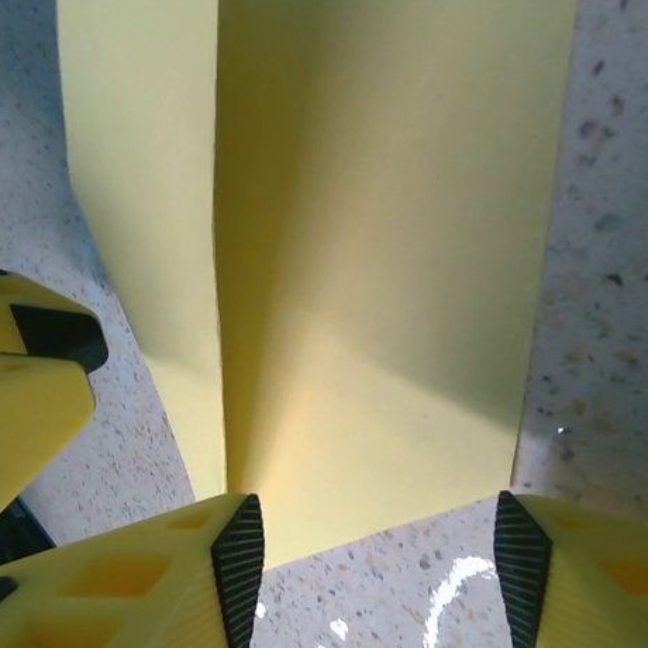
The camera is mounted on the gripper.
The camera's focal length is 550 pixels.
[request] Give the end-effector-frame move to the pale yellow sheet at (392,102), all three parts. Answer in a sentence.
[reply] Move 0.002 meters to the right, 0.063 meters up and 0.036 meters forward.
